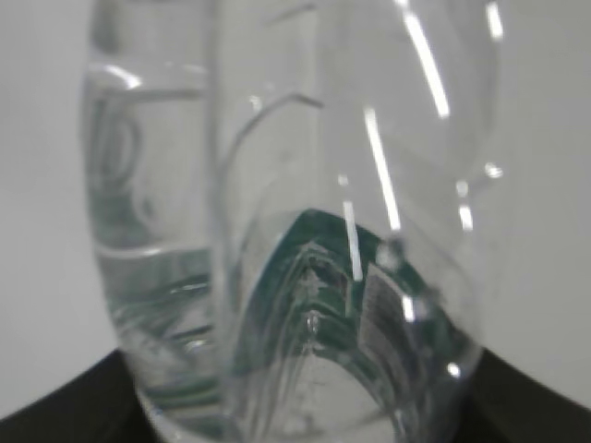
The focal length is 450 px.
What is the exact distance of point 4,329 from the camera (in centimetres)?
30.9

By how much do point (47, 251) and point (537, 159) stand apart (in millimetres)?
356

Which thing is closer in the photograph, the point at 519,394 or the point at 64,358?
the point at 519,394

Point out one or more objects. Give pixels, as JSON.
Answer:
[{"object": "clear bottle", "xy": [295, 231]}]

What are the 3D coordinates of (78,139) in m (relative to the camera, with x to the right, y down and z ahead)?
(-0.174, -0.051, 0.362)

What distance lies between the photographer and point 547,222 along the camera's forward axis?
0.299 metres

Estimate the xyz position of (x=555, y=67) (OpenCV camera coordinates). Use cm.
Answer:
(16.7, -8.9, 29.6)

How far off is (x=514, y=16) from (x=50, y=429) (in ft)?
1.119

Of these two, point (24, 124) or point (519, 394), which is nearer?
point (519, 394)

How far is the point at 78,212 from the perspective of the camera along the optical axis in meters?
0.374

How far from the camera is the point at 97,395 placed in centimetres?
7.1

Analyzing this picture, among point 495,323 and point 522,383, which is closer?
point 522,383

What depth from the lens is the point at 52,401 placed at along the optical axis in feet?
0.230

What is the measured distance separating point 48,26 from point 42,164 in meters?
0.099

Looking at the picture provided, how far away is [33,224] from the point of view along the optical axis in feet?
1.077

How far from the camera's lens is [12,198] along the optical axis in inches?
12.12

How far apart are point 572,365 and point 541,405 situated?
0.880ft

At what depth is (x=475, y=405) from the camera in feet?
0.223
